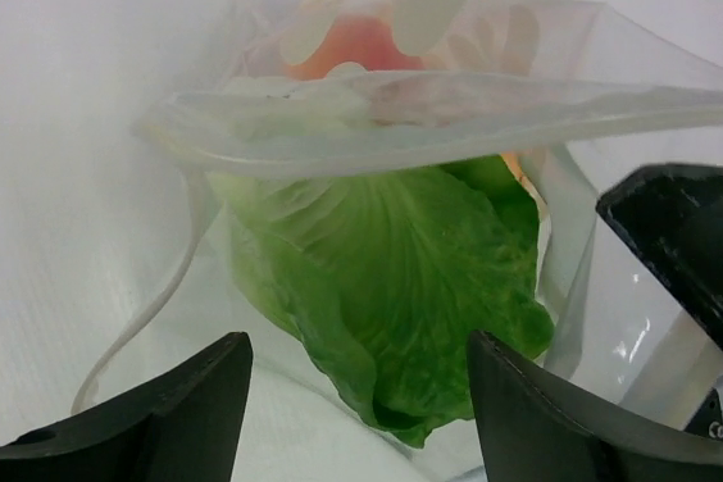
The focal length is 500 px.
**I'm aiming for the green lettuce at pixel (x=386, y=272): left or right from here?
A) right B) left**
A

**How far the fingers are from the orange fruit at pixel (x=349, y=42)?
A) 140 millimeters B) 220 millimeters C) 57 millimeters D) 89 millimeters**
B

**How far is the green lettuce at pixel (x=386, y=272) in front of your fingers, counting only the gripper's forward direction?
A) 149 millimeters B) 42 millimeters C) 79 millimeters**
B

